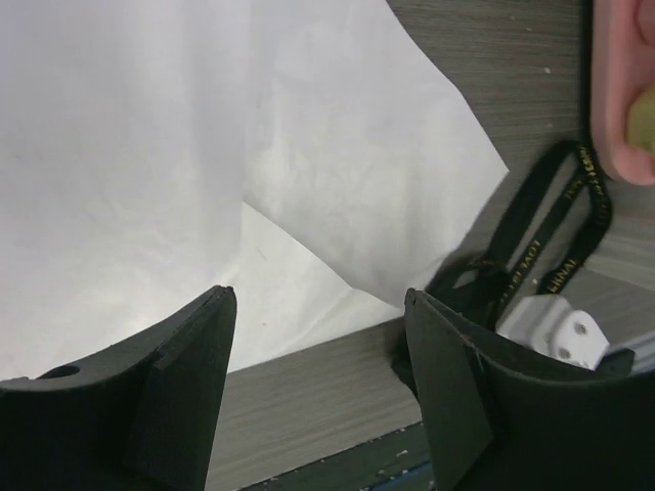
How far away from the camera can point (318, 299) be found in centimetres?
30.9

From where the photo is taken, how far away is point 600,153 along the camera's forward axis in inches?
15.50

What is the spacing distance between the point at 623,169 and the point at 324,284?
332mm

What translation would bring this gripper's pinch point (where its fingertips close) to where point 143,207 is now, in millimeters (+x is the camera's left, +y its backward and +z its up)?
(107, -90, 43)

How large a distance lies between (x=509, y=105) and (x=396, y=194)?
0.446 ft

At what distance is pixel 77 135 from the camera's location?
8.63 inches

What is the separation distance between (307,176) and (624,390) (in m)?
0.26

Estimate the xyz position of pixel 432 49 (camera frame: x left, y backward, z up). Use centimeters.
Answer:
(-8.0, -30.8, 15.3)

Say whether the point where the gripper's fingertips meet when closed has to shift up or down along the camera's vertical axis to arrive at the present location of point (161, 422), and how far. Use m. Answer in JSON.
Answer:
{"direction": "down", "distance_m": 0.018}

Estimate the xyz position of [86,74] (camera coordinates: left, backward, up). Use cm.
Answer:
(13.4, -22.1, 9.6)

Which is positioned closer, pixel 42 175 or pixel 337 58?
pixel 42 175

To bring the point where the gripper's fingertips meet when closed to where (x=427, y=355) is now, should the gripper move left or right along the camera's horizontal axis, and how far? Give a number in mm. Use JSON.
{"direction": "right", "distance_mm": 33}

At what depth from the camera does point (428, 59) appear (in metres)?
0.31

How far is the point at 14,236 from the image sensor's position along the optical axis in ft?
0.66

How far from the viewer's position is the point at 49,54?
0.21m

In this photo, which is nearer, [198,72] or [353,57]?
[198,72]

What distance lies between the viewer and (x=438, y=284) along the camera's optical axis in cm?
37.3

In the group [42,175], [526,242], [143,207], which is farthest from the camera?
[526,242]

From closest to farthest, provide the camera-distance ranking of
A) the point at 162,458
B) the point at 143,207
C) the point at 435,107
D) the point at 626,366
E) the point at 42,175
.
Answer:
the point at 162,458
the point at 42,175
the point at 143,207
the point at 435,107
the point at 626,366

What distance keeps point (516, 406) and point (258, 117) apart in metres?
0.24

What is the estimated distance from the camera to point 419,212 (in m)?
0.34

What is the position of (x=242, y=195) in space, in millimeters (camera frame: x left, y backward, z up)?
(59, -276, 36)

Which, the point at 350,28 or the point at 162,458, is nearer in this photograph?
the point at 162,458

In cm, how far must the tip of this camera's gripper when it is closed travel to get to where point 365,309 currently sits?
16.9

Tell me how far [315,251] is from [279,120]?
99mm

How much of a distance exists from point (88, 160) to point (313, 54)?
0.16 m

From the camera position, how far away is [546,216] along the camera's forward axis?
410mm
